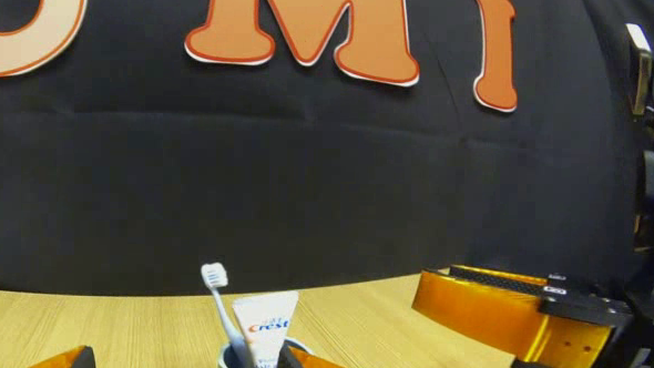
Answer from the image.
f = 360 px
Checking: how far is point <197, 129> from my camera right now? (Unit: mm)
462 millimeters.

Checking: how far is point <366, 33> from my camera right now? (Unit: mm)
538 millimeters.

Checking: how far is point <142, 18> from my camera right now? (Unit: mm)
391 millimeters.

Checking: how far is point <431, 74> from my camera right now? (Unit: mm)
613 millimeters.

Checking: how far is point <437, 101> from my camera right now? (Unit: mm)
627 millimeters.

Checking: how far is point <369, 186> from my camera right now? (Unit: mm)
613 millimeters.

